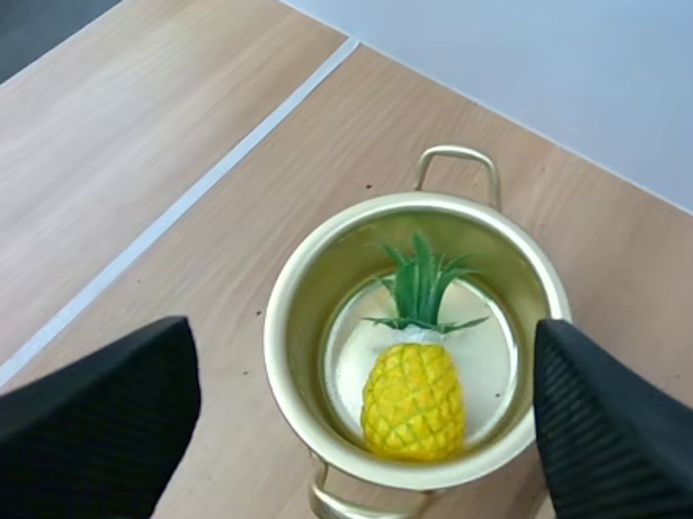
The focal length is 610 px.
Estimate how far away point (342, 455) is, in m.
0.290
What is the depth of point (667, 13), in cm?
33.9
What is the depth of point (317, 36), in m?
0.555
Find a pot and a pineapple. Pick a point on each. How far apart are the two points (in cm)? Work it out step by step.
Pot: at (320, 345), depth ~ 37.7 cm
Pineapple: at (414, 400), depth ~ 31.6 cm
Difference across the image ~ 6.2 cm
Depth difference = 37.7 - 31.6 = 6.1 cm
Total distance = sqrt(difference across the image**2 + depth difference**2) = sqrt(6.2**2 + 6.1**2) = 8.7 cm
